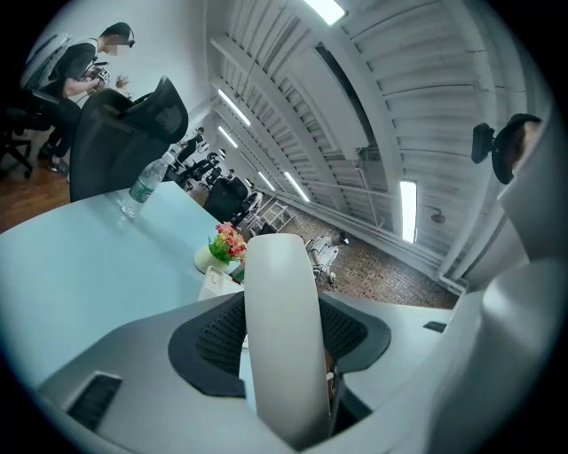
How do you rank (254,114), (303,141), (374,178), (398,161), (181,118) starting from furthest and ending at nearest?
(254,114)
(303,141)
(374,178)
(398,161)
(181,118)

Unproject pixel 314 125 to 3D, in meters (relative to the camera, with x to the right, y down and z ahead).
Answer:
(0.677, -2.159, 2.468)

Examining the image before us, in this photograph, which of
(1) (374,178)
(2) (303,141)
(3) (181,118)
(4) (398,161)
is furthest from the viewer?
(2) (303,141)

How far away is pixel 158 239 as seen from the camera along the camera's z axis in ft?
1.091

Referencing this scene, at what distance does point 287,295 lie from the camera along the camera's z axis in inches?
3.68

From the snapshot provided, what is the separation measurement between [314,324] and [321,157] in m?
3.661

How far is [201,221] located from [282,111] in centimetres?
291.2

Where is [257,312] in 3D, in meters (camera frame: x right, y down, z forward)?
(-0.019, 0.065, 0.088)

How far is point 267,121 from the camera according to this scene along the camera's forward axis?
131.70 inches

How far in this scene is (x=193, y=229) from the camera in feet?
1.891

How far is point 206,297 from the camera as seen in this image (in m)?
0.289

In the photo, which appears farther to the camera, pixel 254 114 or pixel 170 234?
pixel 254 114

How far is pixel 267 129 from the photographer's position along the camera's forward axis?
3.721m

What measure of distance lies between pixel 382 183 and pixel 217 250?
3.074m

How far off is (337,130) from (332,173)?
1.764 m

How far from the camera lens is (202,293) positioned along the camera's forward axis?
29.0cm

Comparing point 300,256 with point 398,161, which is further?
point 398,161

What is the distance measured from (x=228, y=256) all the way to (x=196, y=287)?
0.456ft

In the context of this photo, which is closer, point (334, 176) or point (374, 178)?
point (374, 178)

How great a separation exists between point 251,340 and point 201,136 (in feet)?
14.459

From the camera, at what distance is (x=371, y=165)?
7.192 ft

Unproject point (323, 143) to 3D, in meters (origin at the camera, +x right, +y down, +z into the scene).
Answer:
(0.928, -1.896, 2.747)

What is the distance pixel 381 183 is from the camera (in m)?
2.336
